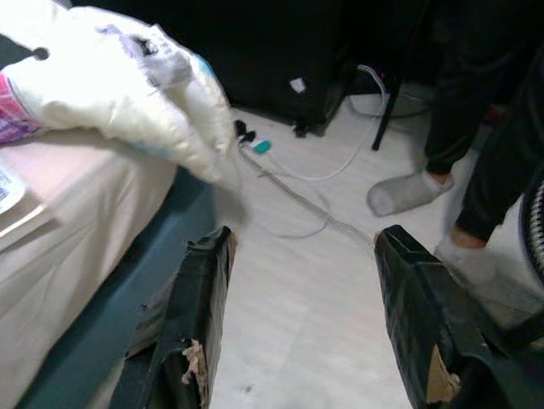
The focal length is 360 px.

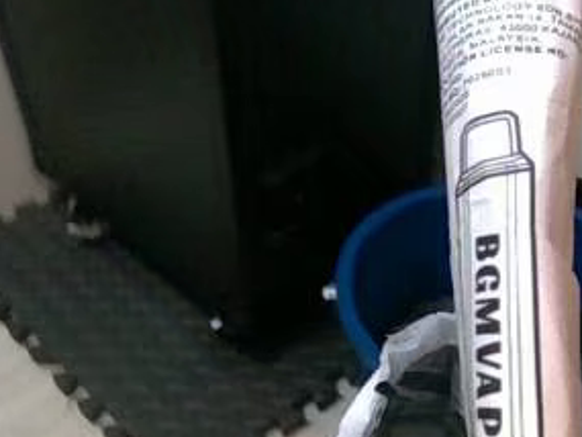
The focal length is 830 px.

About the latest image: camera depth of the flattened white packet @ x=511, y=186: 2.9 inches
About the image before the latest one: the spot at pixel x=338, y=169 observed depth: 41.8 inches
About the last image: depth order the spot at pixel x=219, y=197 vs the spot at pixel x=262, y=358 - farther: the spot at pixel x=262, y=358
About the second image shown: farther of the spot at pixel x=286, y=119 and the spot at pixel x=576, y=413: the spot at pixel x=286, y=119
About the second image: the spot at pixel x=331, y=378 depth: 39.1 inches
